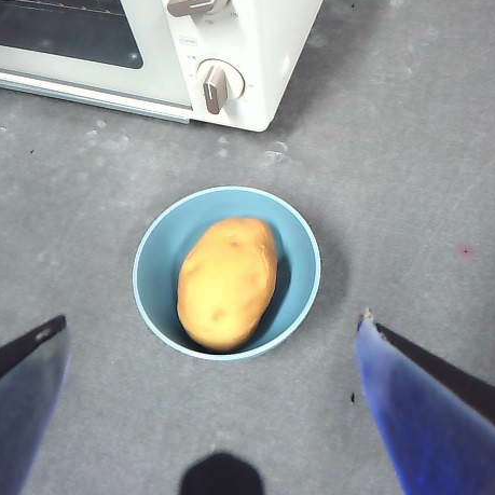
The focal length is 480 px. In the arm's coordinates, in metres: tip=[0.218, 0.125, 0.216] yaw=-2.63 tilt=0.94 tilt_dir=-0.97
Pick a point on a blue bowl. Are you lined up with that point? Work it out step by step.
Blue bowl: pixel (155, 260)
Where the gripper would land if lowered straight down: (252, 449)
Offset right in the image ≈ -0.059 m
Offset up in the image ≈ 0.115 m
Image right, in the arm's axes = (cos(yaw), sin(yaw)) = (cos(-2.63), sin(-2.63)) = (-0.872, -0.490)
Image up, in the arm's axes = (-sin(yaw), cos(yaw)) = (0.490, -0.872)
Move = offset right * image right + offset up * image up = -0.059 * (-0.872, -0.490) + 0.115 * (0.490, -0.872) = (0.108, -0.071) m
New position = tip + move = (0.218, 0.125) + (0.108, -0.071) = (0.326, 0.054) m
Length of the move = sqrt(0.108^2 + (-0.071)^2) = 0.129 m
Lined up (within 0.02 m)? 0.129 >= 0.02, so no
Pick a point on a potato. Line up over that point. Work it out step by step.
Potato: pixel (228, 284)
Where the gripper would land if lowered straight down: (252, 449)
Offset right in the image ≈ -0.008 m
Offset up in the image ≈ 0.085 m
Image right, in the arm's axes = (cos(yaw), sin(yaw)) = (cos(-2.63), sin(-2.63)) = (-0.872, -0.490)
Image up, in the arm's axes = (-sin(yaw), cos(yaw)) = (0.490, -0.872)
Move = offset right * image right + offset up * image up = -0.008 * (-0.872, -0.490) + 0.085 * (0.490, -0.872) = (0.049, -0.070) m
New position = tip + move = (0.218, 0.125) + (0.049, -0.070) = (0.267, 0.055) m
Length of the move = sqrt(0.049^2 + (-0.070)^2) = 0.085 m
Lined up before the move (within 0.02 m)? 0.085 >= 0.02, so no
